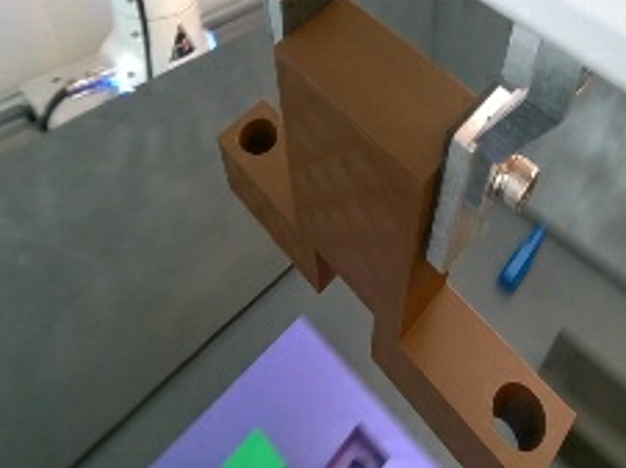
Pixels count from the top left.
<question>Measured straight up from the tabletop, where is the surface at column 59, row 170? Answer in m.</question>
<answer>0.151 metres.</answer>
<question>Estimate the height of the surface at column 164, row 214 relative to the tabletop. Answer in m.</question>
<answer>0.092 metres.</answer>
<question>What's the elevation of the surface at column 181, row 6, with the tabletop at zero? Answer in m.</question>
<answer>0.137 metres.</answer>
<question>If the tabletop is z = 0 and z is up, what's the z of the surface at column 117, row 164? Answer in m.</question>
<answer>0.135 metres.</answer>
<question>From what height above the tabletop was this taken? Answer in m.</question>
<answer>0.399 metres.</answer>
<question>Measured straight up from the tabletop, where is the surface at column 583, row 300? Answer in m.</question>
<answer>0.000 metres.</answer>
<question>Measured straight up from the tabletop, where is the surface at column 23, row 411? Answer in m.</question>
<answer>0.050 metres.</answer>
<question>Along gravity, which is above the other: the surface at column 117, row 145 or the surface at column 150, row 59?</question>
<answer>The surface at column 117, row 145.</answer>
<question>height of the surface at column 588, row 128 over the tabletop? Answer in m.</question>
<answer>0.085 metres.</answer>
